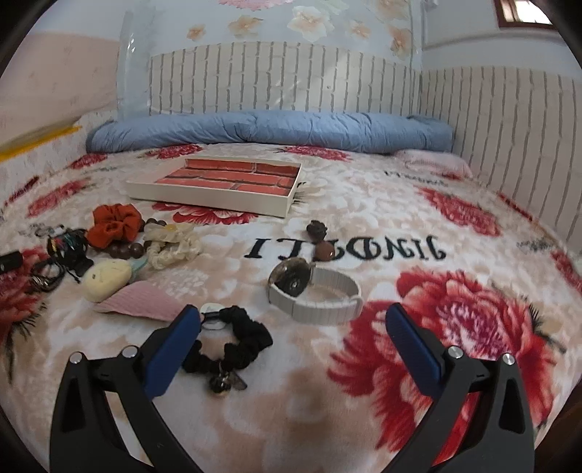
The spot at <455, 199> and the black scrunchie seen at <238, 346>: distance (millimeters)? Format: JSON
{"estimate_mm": 718}

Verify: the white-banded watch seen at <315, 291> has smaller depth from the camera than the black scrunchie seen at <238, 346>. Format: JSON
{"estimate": false}

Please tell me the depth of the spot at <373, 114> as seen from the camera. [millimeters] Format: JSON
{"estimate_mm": 958}

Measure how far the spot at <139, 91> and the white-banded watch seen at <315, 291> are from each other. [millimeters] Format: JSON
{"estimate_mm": 1702}

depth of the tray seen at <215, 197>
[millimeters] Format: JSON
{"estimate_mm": 341}

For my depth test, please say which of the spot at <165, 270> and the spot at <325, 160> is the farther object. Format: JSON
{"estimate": "spot at <325, 160>"}

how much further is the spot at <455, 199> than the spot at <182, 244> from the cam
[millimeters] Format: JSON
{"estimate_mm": 332}

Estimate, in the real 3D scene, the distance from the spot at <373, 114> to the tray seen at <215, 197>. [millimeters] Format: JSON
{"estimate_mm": 990}

